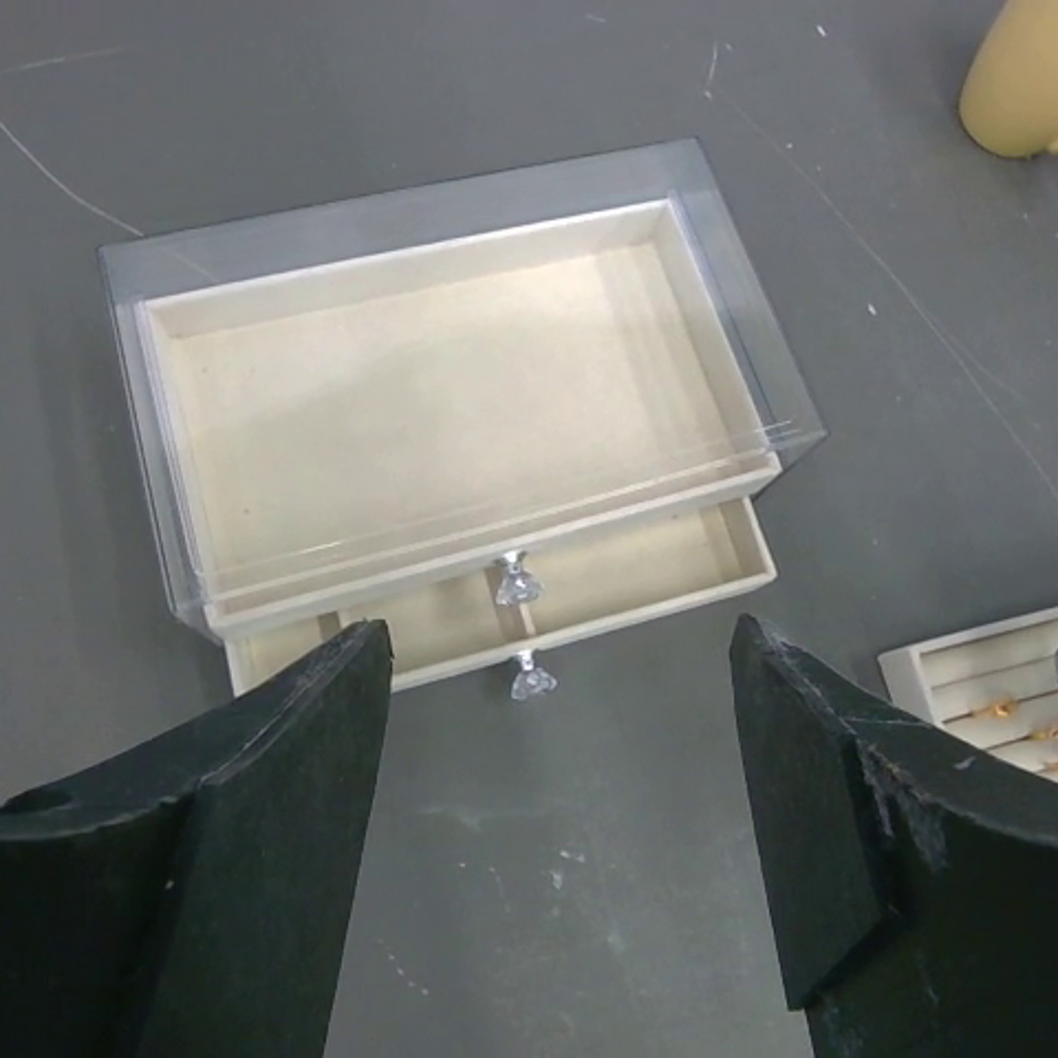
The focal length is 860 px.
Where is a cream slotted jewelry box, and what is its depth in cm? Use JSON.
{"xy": [483, 413], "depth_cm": 36.2}
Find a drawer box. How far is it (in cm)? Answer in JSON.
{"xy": [660, 567], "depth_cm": 39.1}
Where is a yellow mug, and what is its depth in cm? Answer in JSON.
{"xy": [1056, 60], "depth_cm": 43.1}
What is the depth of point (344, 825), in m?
0.12
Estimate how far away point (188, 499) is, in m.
0.31
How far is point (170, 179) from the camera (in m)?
0.42
